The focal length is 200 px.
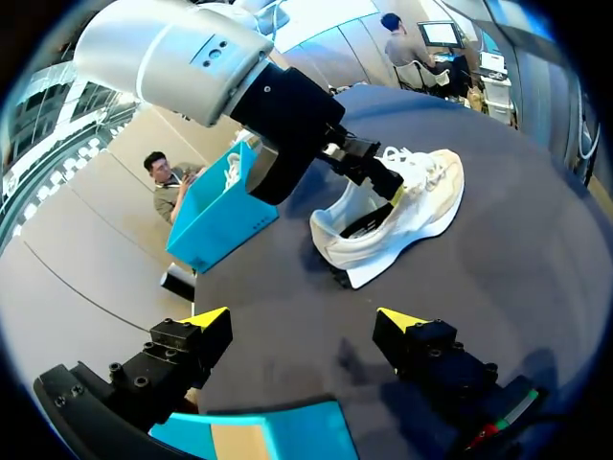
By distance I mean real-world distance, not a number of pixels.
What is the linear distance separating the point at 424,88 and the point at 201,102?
2.308 metres

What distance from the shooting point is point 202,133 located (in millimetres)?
2116

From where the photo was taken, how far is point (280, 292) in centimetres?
36.2

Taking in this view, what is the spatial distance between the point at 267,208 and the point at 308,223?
11.4cm

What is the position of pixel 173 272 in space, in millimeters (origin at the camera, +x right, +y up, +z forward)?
(-1044, -300, 1360)

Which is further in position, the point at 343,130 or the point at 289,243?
the point at 289,243

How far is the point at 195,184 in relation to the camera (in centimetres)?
71.7

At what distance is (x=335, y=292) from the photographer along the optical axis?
0.998 ft

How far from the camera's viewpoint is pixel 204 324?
8.1 cm

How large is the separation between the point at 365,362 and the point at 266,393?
17.1cm

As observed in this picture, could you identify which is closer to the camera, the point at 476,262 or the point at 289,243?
the point at 476,262

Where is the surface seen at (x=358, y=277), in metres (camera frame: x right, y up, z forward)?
(0.076, -0.060, 0.275)

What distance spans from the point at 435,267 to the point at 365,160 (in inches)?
7.78

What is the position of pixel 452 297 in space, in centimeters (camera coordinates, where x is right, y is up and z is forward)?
(19.2, -8.1, 20.2)

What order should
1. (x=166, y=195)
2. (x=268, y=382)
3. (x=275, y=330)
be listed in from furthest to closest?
(x=166, y=195) > (x=275, y=330) > (x=268, y=382)

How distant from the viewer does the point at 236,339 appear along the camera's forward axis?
0.349 m

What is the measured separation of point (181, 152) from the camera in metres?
2.147

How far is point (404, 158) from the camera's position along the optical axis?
259mm

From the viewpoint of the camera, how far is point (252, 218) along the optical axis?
1.564 feet

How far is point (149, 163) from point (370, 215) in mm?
1779

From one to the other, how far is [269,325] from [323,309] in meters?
0.107

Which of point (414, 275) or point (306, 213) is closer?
point (414, 275)

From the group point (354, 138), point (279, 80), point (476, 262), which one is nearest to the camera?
point (279, 80)
